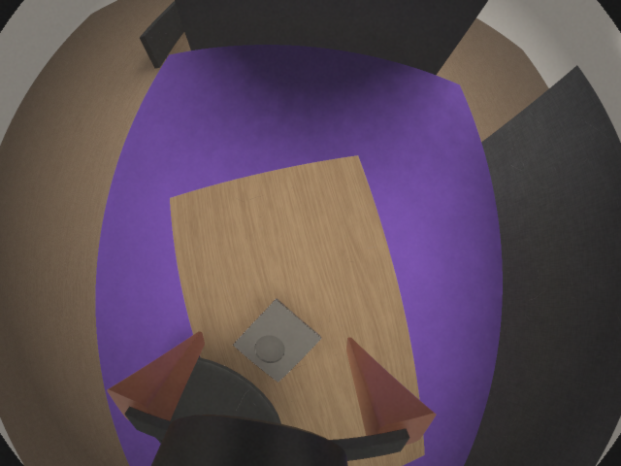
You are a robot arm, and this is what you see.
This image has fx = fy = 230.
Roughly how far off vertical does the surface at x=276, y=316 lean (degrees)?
90 degrees
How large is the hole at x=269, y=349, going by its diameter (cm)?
3 cm
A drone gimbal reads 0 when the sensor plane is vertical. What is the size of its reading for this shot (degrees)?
78 degrees
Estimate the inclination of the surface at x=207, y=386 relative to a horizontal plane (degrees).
0 degrees
